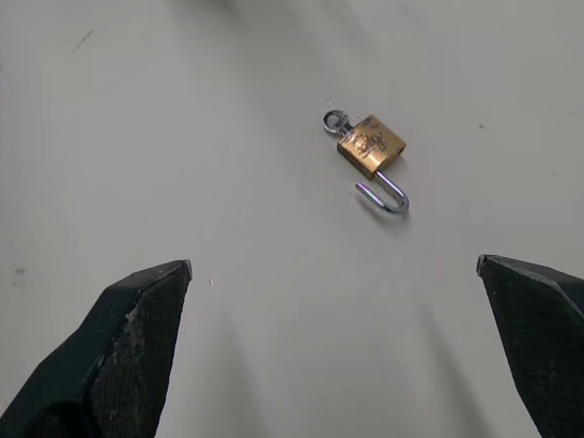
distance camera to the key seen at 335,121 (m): 0.210
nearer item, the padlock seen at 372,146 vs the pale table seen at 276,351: pale table
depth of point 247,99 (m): 0.214
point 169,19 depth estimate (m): 0.234
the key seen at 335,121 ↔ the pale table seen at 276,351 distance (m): 0.115
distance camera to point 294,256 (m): 0.176
